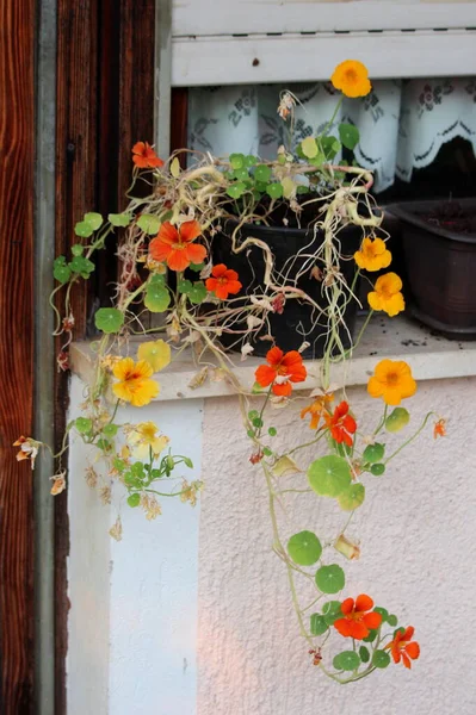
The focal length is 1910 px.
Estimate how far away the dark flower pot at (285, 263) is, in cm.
207.4
